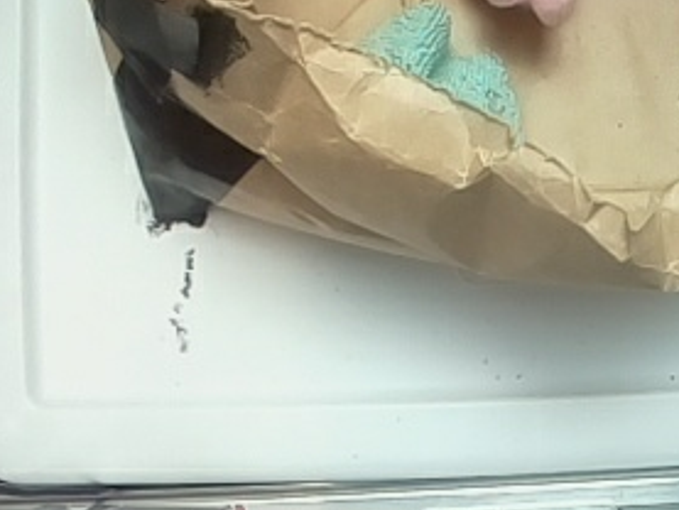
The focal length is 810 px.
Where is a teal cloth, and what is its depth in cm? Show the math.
Location: (413, 40)
Edge pixels: (390, 20), (516, 95)
Apparent size = √((516 - 390)² + (95 - 20)²) = 147 px
True size ≈ 4.9 cm
Depth = focal length · true size / apparent size = 810 · 4.9 / 147 = 27.0 cm
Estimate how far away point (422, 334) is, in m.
0.280
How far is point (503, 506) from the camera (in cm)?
27.6
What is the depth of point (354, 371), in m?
0.280
